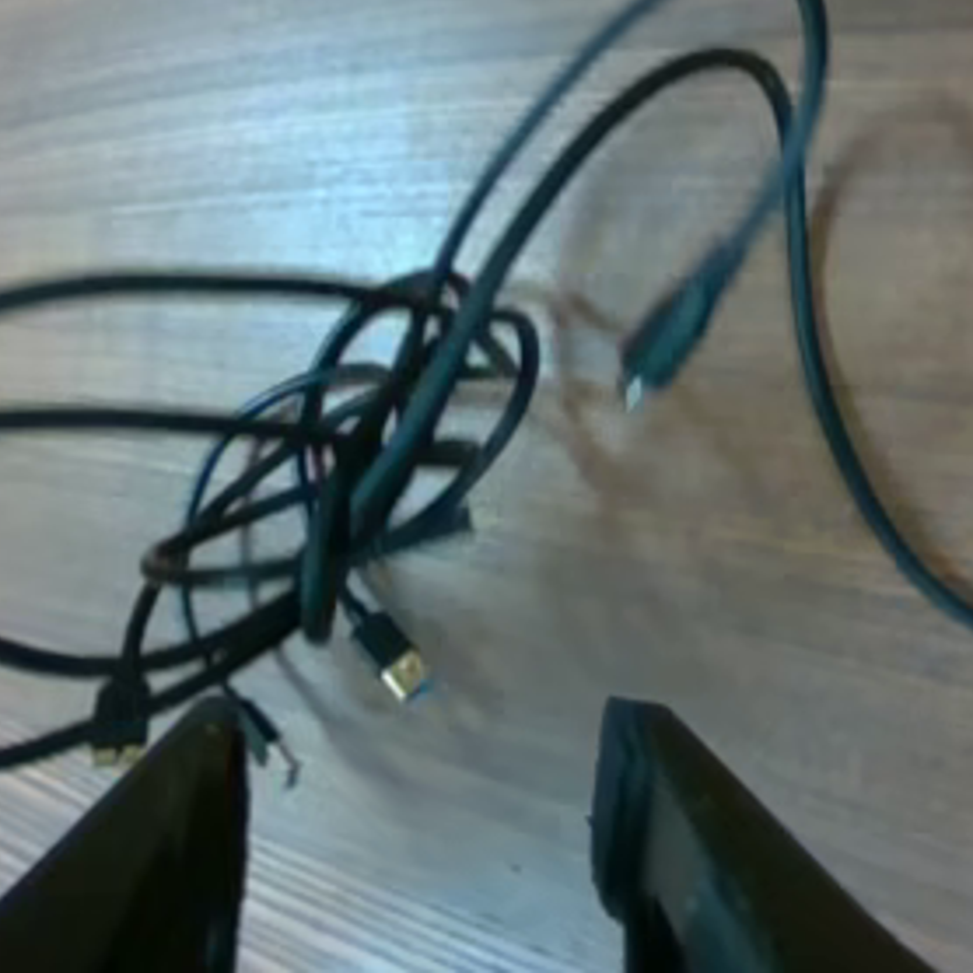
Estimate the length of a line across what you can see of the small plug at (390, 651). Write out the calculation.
Physical size ≈ 3.0 cm
Edges: (367, 618), (419, 693)
Apparent size = √((419 - 367)² + (693 - 618)²) = 91 px
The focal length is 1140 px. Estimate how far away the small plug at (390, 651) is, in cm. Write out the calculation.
Distance = focal length · physical size / apparent size = 1140 · 3.0 / 91 = 37.6 cm
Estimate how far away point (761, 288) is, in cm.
32.7
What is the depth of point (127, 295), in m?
0.470
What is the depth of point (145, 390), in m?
0.459
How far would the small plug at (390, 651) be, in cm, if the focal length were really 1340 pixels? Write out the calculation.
Distance = focal length · physical size / apparent size = 1340 · 3.0 / 91 = 44.2 cm
